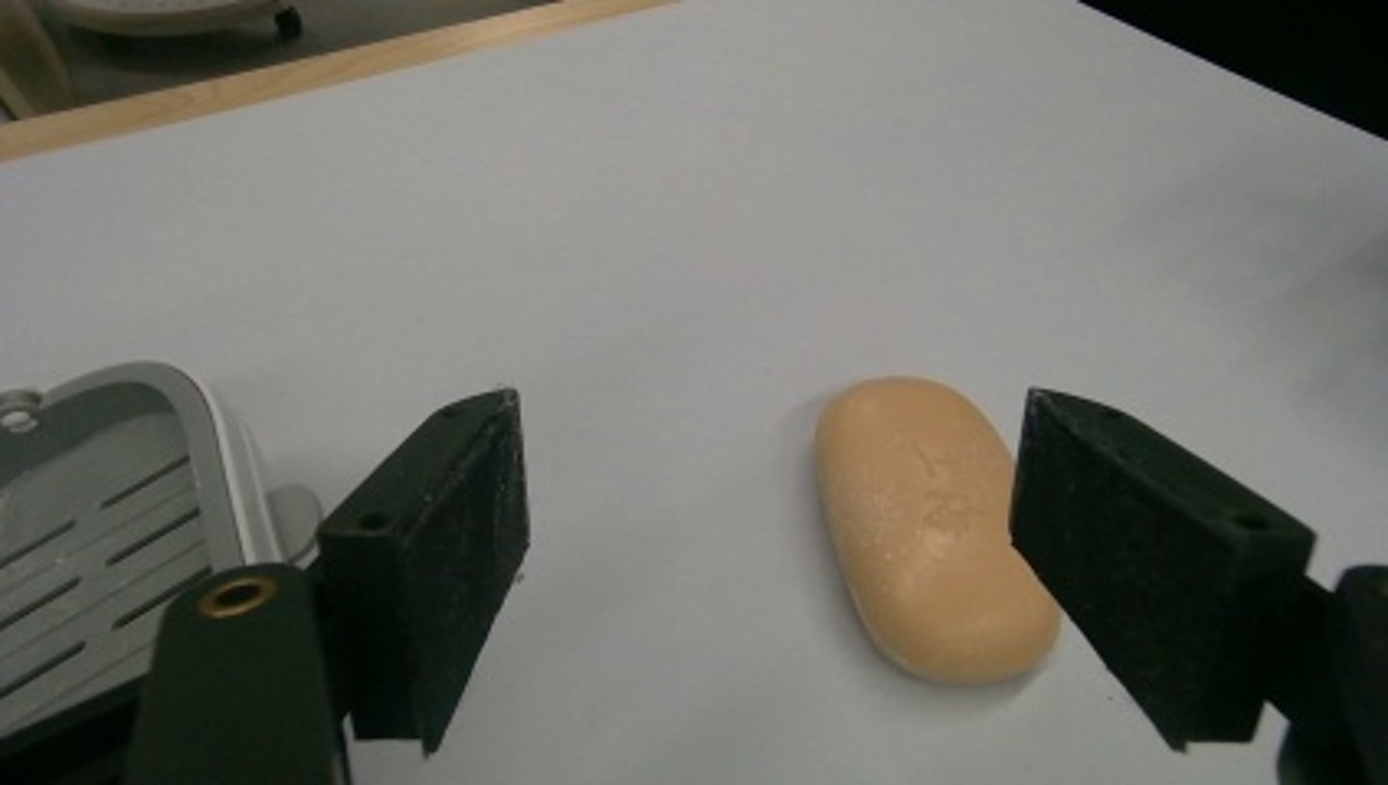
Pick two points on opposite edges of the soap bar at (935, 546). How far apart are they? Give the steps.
Actual size: about 8.6 cm
Opposite edges: (883, 382), (979, 684)
Size in pixels = sqrt((979 - 883)^2 + (684 - 382)^2) = 317 px
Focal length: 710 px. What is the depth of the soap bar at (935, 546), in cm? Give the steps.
Distance from the camera = focal length * actual size / size in pixels = 710 * 8.6 / 317 = 19.3 cm
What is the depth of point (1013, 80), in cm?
38.2
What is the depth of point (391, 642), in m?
0.07
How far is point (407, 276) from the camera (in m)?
0.26
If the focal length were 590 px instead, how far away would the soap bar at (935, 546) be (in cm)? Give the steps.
Distance from the camera = focal length * actual size / size in pixels = 590 * 8.6 / 317 = 16.0 cm
